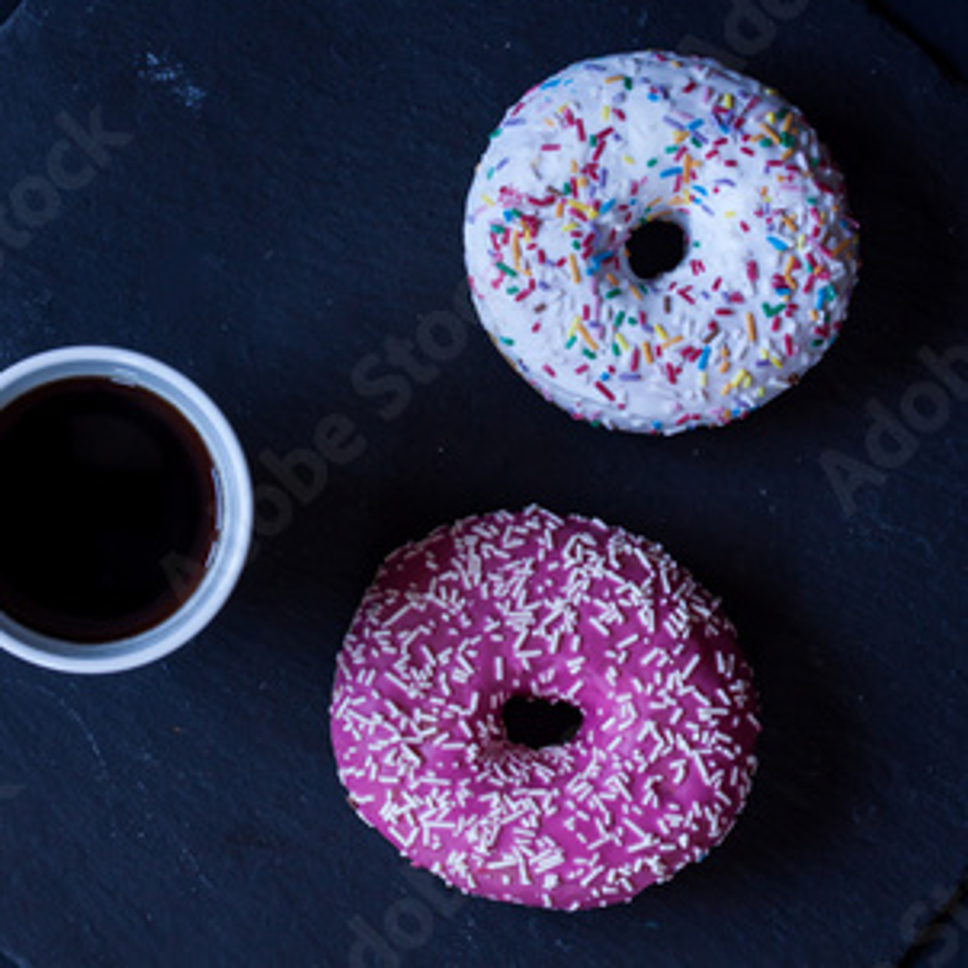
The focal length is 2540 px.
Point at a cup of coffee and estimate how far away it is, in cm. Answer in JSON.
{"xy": [91, 511], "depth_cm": 51.2}
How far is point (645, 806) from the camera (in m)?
0.533
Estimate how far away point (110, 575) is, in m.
0.513
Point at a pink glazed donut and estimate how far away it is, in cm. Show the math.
Pixel: (543, 709)
Opposite edges: (347, 639), (748, 783)
Size in pixels = √((748 − 347)² + (783 − 639)²) = 426 px
Physical size ≈ 9.0 cm
Distance = focal length × physical size ÷ size in pixels = 2540 × 9.0 ÷ 426 = 53.7 cm
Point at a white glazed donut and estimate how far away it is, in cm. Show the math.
Pixel: (684, 184)
Opposite edges: (482, 161), (841, 325)
Size in pixels = √((841 − 482)² + (325 − 161)²) = 395 px
Physical size ≈ 8.2 cm
Distance = focal length × physical size ÷ size in pixels = 2540 × 8.2 ÷ 395 = 52.7 cm
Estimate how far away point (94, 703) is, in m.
0.556
